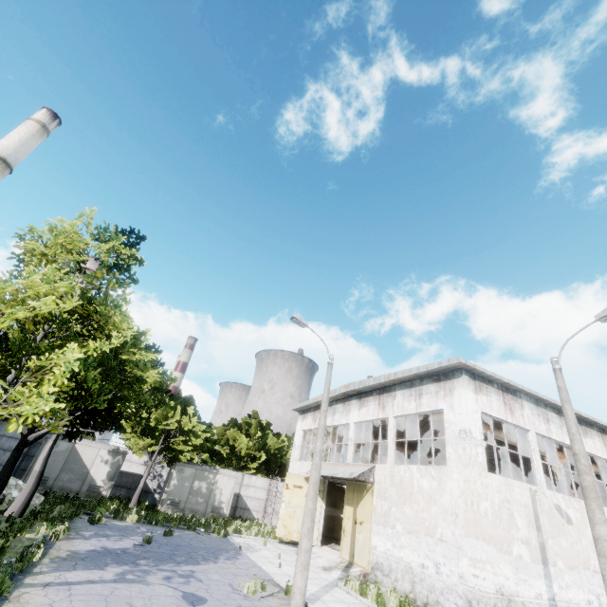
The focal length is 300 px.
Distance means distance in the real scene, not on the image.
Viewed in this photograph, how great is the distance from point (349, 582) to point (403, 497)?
442 centimetres

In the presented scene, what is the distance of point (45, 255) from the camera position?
894 cm

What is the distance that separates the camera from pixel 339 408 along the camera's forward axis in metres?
23.9

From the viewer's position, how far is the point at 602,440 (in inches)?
728

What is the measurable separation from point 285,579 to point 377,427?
18.7m

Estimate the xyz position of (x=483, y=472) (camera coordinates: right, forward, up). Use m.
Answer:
(7.76, 13.11, -7.31)

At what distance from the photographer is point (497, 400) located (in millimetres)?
15484

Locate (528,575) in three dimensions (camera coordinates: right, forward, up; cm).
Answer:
(893, 1203, -1077)

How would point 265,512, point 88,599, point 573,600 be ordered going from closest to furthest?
point 88,599
point 573,600
point 265,512

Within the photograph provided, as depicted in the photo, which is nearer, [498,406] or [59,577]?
[59,577]

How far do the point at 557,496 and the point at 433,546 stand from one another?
22.6ft

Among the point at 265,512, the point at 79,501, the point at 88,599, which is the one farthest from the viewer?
the point at 265,512

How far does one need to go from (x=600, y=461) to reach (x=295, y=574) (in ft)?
99.1

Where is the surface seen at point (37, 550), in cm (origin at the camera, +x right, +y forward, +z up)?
(-834, 952, -775)

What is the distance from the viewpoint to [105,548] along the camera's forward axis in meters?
12.0

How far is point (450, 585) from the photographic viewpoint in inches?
469

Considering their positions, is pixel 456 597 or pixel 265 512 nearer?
pixel 456 597

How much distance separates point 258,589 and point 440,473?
29.3 ft

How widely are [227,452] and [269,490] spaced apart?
18.5 feet

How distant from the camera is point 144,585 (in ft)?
30.5

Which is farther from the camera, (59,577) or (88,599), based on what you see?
(59,577)

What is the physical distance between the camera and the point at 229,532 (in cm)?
2102

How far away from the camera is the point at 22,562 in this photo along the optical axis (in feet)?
29.1
